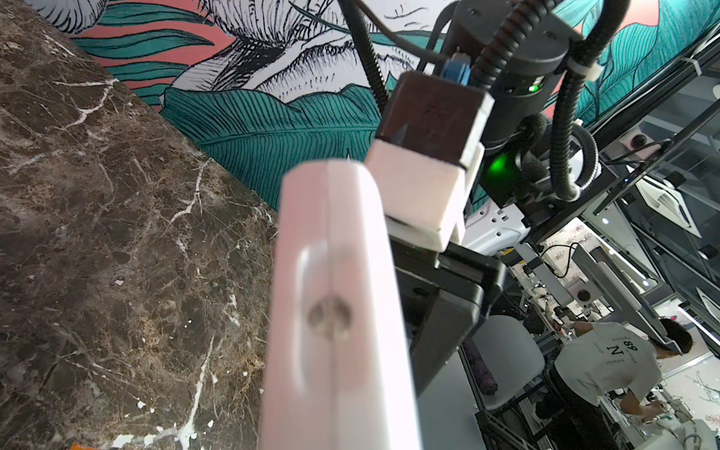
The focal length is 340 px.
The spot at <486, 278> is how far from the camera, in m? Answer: 0.171 metres or so.
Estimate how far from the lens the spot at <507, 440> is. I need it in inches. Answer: About 30.7 inches.
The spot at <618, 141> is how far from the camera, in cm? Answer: 71.3 centimetres or so.
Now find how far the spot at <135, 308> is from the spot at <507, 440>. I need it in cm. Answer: Around 79.7 centimetres.
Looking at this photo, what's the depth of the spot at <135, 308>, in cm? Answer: I'd say 33.1 centimetres.
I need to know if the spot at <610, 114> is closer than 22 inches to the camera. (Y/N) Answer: N
